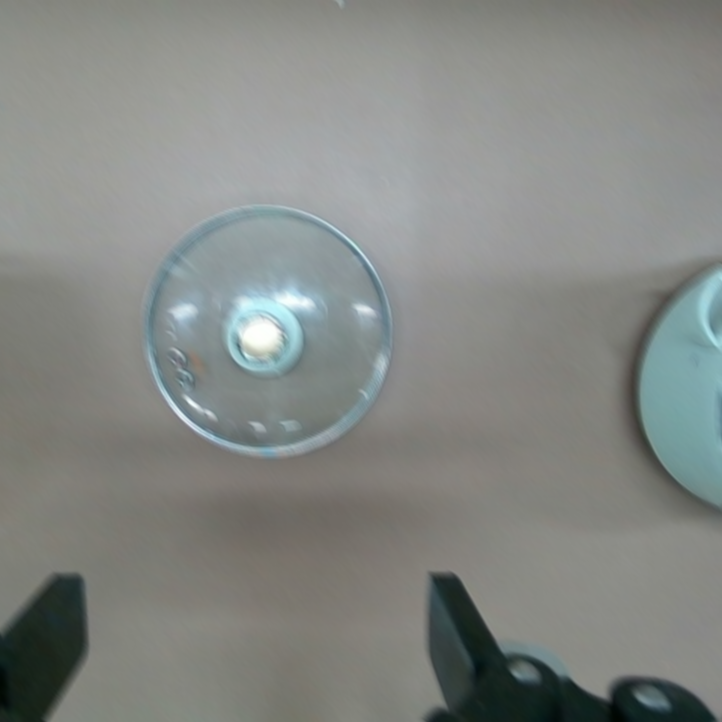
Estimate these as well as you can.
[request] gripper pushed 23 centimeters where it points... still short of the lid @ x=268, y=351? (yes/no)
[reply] yes
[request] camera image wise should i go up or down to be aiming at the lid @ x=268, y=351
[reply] up
